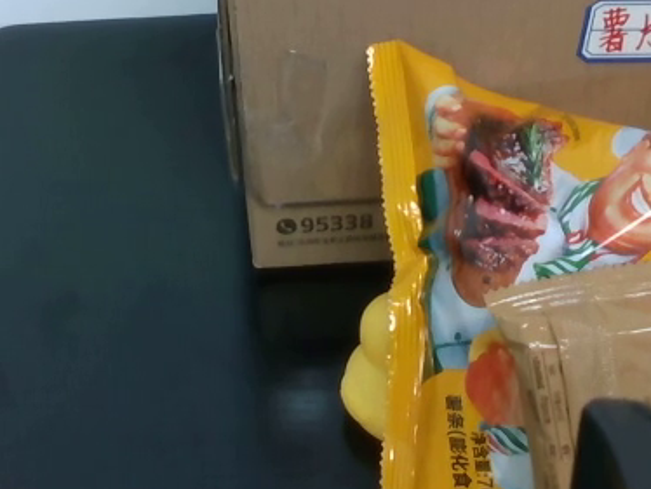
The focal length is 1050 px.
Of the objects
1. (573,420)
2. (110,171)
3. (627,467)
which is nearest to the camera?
(627,467)

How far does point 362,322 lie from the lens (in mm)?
382

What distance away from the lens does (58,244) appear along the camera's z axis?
1.528 ft

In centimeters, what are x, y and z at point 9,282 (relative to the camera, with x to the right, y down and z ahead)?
(-13.7, 1.7, 44.8)

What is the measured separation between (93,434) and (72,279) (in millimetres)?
85

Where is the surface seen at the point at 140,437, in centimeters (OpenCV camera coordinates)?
(-6.8, 7.1, 38.6)

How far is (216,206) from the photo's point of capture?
48.3cm

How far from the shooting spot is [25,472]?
0.375 meters

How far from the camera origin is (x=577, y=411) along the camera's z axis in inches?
11.28

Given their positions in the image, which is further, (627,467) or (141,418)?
(141,418)

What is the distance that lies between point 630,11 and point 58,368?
0.250 meters

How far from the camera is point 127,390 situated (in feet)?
1.320

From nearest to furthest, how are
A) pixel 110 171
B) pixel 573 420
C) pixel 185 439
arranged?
pixel 573 420
pixel 185 439
pixel 110 171

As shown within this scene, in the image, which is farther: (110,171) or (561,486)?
(110,171)

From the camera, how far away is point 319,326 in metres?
0.427

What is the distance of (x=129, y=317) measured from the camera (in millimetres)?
431

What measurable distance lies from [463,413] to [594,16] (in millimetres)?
146

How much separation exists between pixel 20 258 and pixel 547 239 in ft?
0.805

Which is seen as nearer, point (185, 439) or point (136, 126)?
point (185, 439)

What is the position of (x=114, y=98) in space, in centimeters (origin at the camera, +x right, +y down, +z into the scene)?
(-11.3, -7.8, 55.2)

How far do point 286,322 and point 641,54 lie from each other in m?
0.168

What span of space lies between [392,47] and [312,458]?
148 millimetres

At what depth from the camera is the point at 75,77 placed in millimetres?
567
